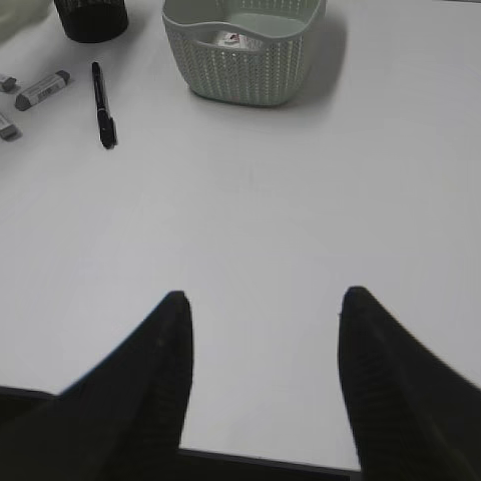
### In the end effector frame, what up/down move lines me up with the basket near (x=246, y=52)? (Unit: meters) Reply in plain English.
According to the wrist camera, the basket near (x=246, y=52) sits relative to the claw's center line at 0.028m up.

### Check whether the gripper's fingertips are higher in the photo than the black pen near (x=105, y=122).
No.

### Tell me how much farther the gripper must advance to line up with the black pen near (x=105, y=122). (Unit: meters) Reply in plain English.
Counting only the direction the gripper points, the black pen near (x=105, y=122) is ahead of the jaw tips by 0.391m.

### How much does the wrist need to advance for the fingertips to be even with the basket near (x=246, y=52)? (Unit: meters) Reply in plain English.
The axial distance from the jaws to the basket near (x=246, y=52) is 0.377m.

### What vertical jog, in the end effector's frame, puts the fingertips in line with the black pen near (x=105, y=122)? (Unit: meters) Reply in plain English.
For the arm to point straight at the black pen near (x=105, y=122), its up/down shift in the gripper frame is 0.039m down.

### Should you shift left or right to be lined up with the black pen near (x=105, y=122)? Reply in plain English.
Relative to my fingers, the black pen near (x=105, y=122) is on my left.

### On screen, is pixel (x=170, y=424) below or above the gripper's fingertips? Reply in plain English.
In the photo, pixel (x=170, y=424) is below the gripper's fingertips.

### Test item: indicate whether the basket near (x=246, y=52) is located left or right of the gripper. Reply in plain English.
To line up with the basket near (x=246, y=52), the gripper must shift left.

